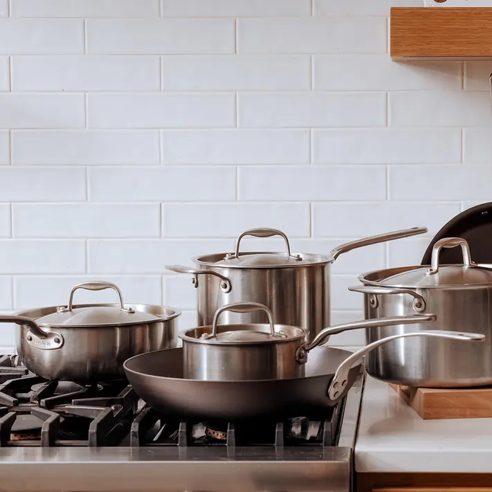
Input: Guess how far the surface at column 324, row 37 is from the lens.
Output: about 2.10 meters
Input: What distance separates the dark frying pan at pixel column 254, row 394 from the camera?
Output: about 1.56 meters
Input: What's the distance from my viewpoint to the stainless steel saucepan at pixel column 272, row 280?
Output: about 1.84 meters
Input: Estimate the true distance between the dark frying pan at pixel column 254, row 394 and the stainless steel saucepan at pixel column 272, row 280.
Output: about 0.32 meters
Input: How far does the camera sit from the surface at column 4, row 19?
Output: about 2.11 meters
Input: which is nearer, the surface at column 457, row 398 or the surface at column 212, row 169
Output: the surface at column 457, row 398
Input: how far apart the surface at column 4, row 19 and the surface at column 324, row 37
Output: about 0.57 meters
